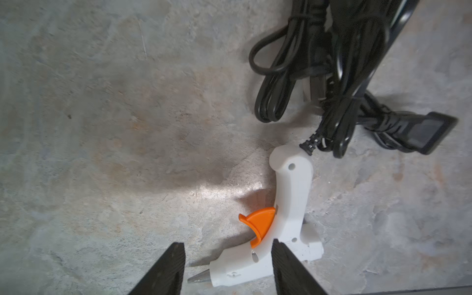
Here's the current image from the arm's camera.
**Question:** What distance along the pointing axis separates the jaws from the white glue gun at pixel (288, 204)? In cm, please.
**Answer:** The white glue gun at pixel (288, 204) is 3 cm ahead.

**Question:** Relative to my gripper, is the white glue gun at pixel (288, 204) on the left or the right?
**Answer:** Hmm, right.

